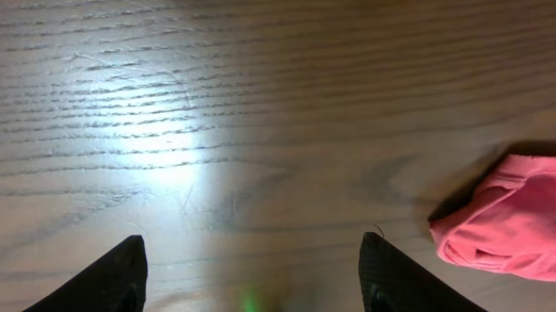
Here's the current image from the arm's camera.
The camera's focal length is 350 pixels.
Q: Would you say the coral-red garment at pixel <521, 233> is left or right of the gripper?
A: right
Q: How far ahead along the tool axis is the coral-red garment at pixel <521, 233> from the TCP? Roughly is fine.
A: 11 centimeters
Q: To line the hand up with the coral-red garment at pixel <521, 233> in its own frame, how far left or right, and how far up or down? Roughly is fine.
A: right: 18 centimeters, then down: 8 centimeters
